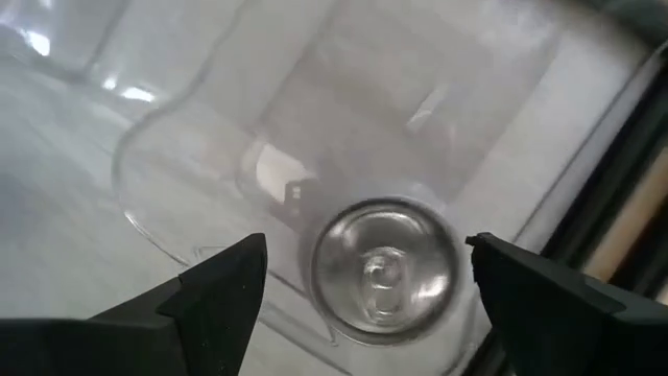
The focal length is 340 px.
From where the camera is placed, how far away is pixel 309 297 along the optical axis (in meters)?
0.26

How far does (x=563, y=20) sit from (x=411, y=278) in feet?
0.72

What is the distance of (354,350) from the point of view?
264 millimetres

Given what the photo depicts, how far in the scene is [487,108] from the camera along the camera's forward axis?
252 millimetres

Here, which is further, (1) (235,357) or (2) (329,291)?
(2) (329,291)

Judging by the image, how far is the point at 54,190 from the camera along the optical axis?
25.7 cm

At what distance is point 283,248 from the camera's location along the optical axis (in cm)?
25.8

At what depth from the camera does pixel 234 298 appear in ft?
0.27

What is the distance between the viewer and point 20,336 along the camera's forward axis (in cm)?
3.5

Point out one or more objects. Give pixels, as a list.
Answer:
- clear bin (344,95)

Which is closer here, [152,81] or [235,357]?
[235,357]

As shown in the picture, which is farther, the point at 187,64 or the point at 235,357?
the point at 187,64

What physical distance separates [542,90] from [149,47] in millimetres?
296

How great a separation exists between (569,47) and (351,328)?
0.27 meters

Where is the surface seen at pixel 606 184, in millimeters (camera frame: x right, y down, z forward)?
(195, -4, 244)

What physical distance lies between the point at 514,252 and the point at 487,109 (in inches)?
7.61

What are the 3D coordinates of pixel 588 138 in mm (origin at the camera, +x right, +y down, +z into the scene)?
(186, -38, 251)

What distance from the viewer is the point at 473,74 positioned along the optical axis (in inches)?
9.89
